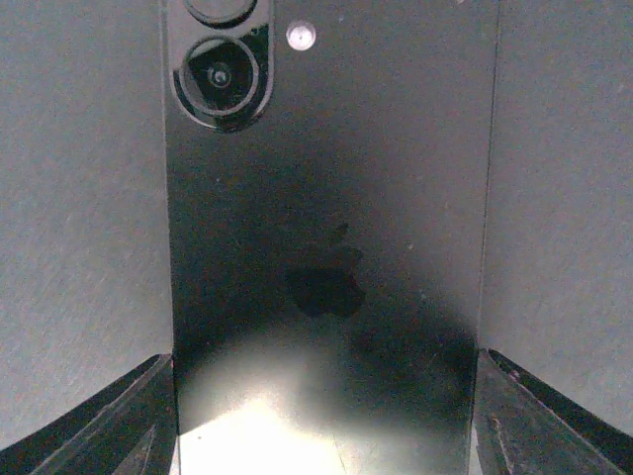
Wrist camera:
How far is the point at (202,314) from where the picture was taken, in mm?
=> Roughly 89 mm.
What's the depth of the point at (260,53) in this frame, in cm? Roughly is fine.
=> 8 cm, roughly.
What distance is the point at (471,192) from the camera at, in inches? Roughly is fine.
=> I'd say 3 in.
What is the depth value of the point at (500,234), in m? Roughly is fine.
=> About 0.09 m from the camera.
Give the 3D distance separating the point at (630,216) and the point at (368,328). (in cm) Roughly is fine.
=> It's about 7 cm.
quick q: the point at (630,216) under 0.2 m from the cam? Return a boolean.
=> True
